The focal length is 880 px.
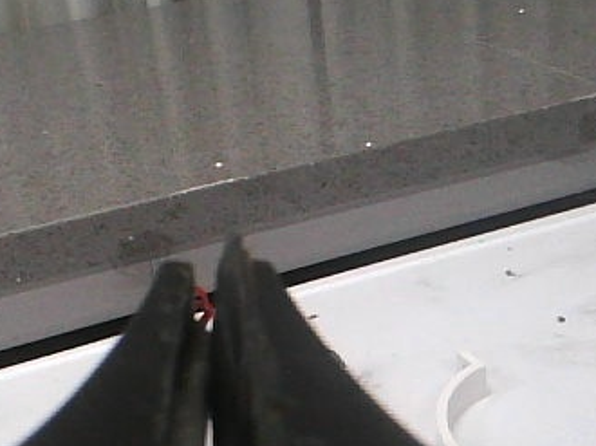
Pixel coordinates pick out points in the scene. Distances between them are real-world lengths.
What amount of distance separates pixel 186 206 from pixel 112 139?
13.8 centimetres

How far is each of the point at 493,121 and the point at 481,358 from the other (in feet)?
0.62

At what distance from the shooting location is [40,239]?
22.94 inches

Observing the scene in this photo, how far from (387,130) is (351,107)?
6.7cm

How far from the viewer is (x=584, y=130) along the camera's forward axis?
71.0 centimetres

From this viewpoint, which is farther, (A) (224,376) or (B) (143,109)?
(B) (143,109)

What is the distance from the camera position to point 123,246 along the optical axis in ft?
2.00

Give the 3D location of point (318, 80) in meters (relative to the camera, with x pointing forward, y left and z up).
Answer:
(0.802, -0.019, 0.130)

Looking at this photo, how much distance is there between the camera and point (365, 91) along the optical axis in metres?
0.76

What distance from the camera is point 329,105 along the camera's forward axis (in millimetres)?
738

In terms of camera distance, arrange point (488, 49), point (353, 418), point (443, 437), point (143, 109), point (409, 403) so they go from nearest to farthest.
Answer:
point (353, 418) < point (443, 437) < point (409, 403) < point (143, 109) < point (488, 49)

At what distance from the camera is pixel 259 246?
2.136 feet

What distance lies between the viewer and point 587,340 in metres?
0.58

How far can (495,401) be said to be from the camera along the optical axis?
0.54m

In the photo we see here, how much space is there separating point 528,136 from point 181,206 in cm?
27.4

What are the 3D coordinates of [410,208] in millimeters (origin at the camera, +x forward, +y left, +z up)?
(691, -86, 12)

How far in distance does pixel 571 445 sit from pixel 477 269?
188mm

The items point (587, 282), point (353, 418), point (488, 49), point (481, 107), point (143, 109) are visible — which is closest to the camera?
point (353, 418)

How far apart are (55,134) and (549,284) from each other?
1.346 feet

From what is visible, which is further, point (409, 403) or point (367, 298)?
point (367, 298)

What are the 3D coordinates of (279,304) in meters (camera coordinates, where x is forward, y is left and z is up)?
(0.107, 0.002, -0.010)

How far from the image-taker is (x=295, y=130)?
68.9cm

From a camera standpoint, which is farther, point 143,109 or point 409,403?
point 143,109
